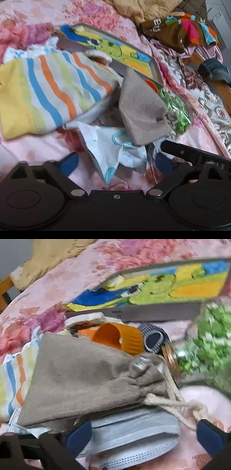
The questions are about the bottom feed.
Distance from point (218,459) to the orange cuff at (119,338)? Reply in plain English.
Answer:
distance from the orange cuff at (119,338) to point (218,459) is roughly 0.179 m
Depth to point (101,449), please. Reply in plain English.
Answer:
The scene depth at point (101,449) is 0.148 m.
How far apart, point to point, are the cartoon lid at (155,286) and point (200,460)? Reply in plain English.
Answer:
The cartoon lid at (155,286) and point (200,460) are 0.415 m apart.
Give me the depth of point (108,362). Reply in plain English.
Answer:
Point (108,362) sits 0.182 m from the camera.
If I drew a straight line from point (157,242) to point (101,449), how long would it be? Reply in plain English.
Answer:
Point (101,449) lies at a distance from point (157,242) of about 0.735 m.
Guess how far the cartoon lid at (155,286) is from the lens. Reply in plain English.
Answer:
The range from the camera to the cartoon lid at (155,286) is 0.473 m.
